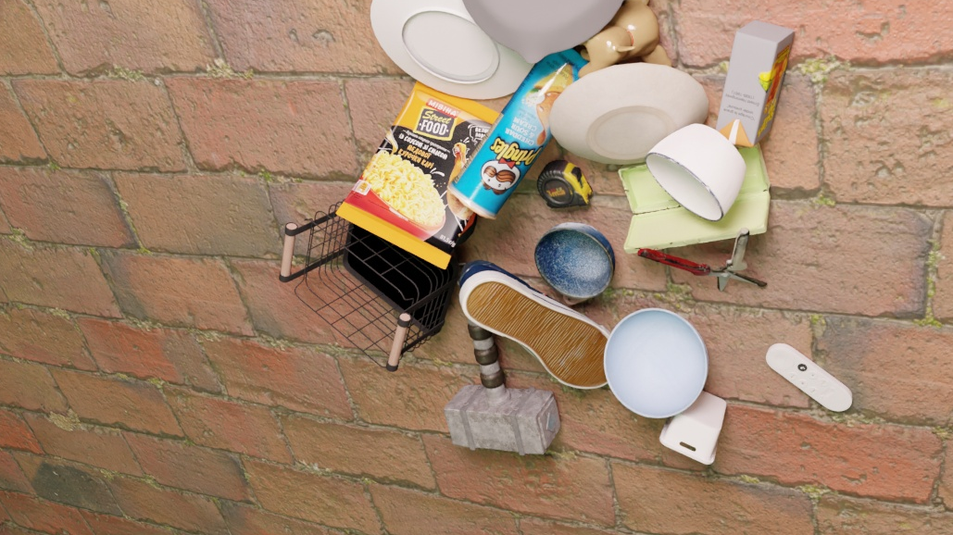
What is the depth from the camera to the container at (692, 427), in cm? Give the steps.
Opposite edges: (710, 393), (682, 454)
Actual size across the view ≈ 9.7 cm
Size in the image = √((710 - 682)² + (454 - 393)²) = 67 px
Focal length ≈ 850 px
Distance from the camera = focal length × actual size / size in the image = 850 × 9.7 / 67 = 123.1 cm
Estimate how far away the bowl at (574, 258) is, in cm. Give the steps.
Opposite edges: (574, 222), (574, 304)
Actual size across the view ≈ 11.2 cm
Size in the image = 304 - 222 = 82 px
Distance from the camera = focal length × actual size / size in the image = 850 × 11.2 / 82 = 116.1 cm
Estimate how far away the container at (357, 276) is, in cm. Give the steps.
Opposite edges: (283, 236), (444, 322)
Actual size across the view ≈ 27.1 cm
Size in the image = √((444 - 283)² + (322 - 236)²) = 183 px
Distance from the camera = focal length × actual size / size in the image = 850 × 27.1 / 183 = 125.9 cm
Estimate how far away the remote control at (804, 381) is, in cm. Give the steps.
Opposite edges: (768, 347), (850, 407)
Actual size across the view ≈ 14.1 cm
Size in the image = √((850 - 768)² + (407 - 347)²) = 102 px
Distance from the camera = focal length × actual size / size in the image = 850 × 14.1 / 102 = 117.5 cm
